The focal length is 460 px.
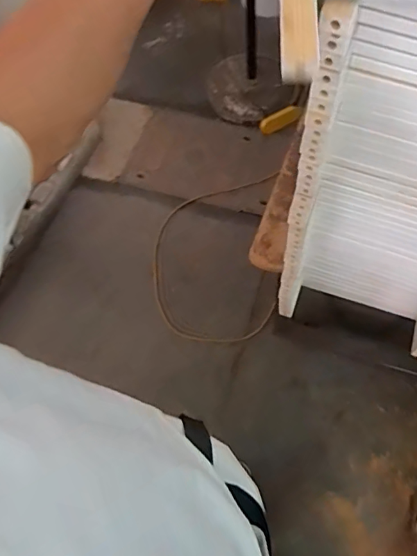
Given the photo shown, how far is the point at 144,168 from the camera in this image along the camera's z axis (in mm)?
2059

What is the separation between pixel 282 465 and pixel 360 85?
131.1cm

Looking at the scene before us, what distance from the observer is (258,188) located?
6.199 ft

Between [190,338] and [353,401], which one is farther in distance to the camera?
[190,338]

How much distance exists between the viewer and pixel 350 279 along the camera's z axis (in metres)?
0.803

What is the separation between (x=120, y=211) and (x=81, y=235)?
179 mm

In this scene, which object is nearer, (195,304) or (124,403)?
(124,403)

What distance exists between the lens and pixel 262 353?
154.7 centimetres

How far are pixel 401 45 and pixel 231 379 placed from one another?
129.5 centimetres

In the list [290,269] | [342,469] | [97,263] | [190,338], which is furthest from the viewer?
[97,263]

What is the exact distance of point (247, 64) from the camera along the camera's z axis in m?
2.168

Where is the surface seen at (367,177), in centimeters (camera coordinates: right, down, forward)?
(20.2, -12.8, 54.5)

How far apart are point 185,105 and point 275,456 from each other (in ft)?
5.328

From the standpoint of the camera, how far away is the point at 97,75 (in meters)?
0.396

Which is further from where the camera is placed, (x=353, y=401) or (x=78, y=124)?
(x=353, y=401)

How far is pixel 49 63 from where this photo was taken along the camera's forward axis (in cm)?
38.2

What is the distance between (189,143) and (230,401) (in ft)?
3.861

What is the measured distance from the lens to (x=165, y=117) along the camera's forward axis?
2229 millimetres

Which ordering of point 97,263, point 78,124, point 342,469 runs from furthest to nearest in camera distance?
point 97,263, point 342,469, point 78,124

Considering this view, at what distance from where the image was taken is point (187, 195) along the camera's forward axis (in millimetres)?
1951

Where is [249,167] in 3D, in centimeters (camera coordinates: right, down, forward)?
(19.3, -48.1, 194.4)

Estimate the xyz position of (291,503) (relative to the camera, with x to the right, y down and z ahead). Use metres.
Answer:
(0.274, 0.698, 1.451)

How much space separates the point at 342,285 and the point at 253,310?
84.1 centimetres
